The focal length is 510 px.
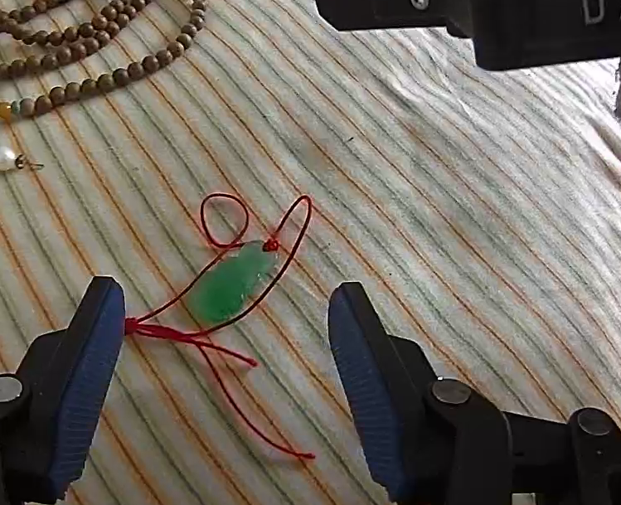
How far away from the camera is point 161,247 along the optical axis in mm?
155

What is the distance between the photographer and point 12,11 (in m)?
0.176

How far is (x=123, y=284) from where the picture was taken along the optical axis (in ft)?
0.483

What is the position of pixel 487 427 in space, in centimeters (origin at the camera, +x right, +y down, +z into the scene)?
(2.9, 2.9, 7.6)

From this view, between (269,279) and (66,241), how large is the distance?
0.065 metres

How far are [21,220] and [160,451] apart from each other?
85 mm

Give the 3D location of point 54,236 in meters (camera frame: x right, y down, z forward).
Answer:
(-0.080, -0.003, 0.147)

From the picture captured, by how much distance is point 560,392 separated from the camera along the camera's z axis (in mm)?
161

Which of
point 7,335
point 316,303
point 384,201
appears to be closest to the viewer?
point 7,335

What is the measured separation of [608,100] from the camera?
23.7 cm

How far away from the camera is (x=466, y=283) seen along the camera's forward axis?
0.570 ft

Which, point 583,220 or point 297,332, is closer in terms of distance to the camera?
point 297,332

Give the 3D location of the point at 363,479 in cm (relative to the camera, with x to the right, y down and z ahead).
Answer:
(1.7, 6.6, 13.7)

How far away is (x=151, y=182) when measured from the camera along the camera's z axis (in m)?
0.163

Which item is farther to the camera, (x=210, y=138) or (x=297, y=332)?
(x=210, y=138)

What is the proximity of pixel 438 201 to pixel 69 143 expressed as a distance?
135 mm

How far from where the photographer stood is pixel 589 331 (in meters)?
0.173

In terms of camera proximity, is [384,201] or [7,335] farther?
[384,201]

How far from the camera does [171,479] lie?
12.6 cm

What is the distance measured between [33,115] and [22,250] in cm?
5.4

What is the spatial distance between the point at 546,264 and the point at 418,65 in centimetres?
10.5

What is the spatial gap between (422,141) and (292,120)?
5.2 centimetres

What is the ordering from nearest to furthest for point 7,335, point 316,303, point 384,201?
point 7,335, point 316,303, point 384,201
